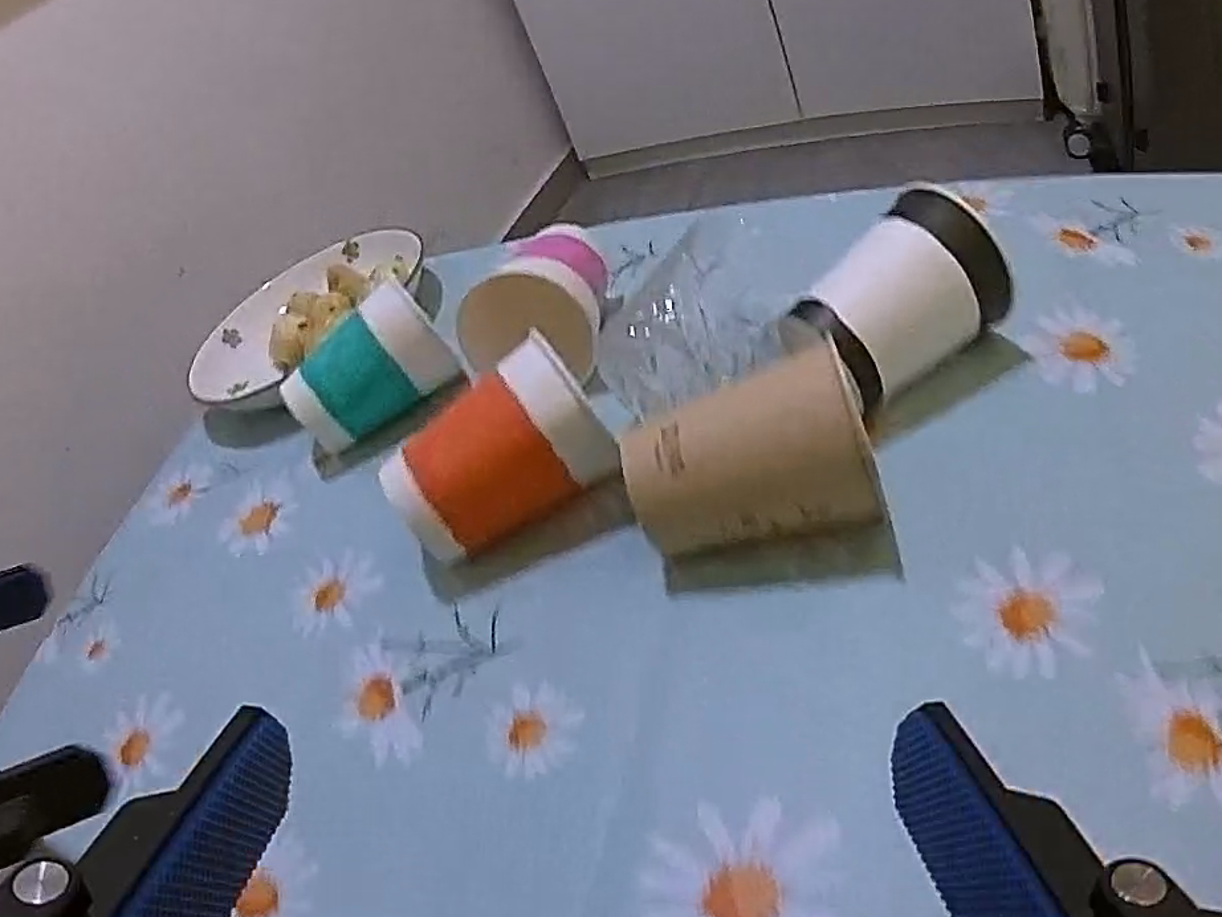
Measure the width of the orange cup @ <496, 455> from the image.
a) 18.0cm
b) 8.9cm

b

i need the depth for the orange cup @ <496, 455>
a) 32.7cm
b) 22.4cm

a

